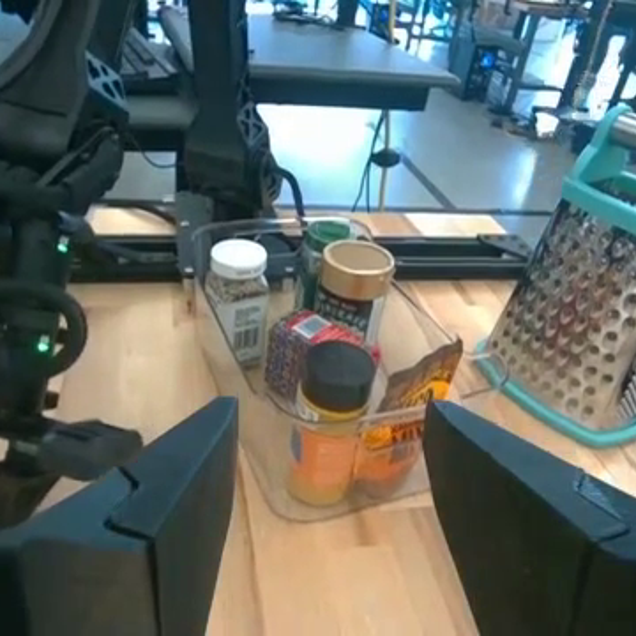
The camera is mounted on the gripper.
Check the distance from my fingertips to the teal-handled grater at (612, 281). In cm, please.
40.9
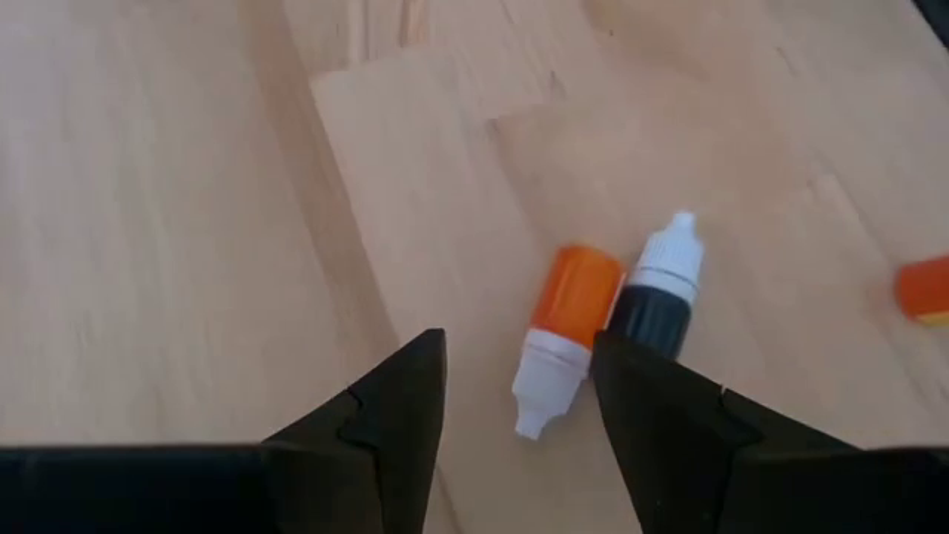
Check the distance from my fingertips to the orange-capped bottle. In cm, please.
1.7
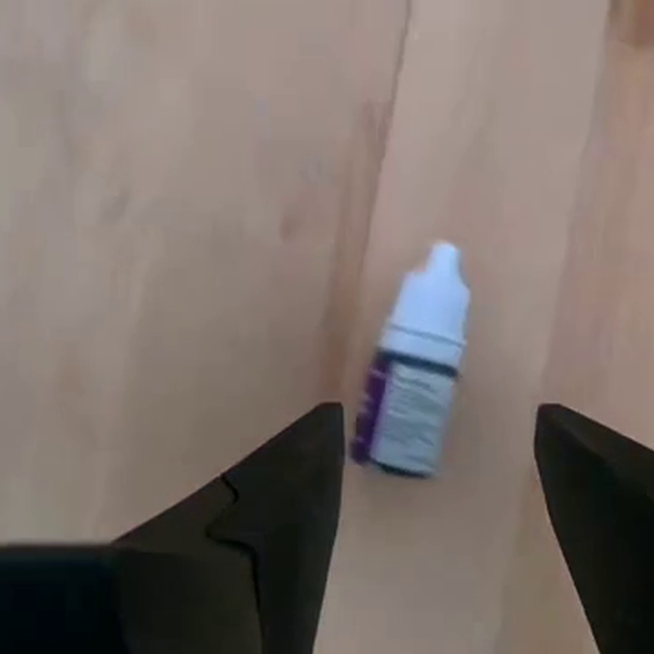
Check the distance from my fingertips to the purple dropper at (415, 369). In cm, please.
2.0
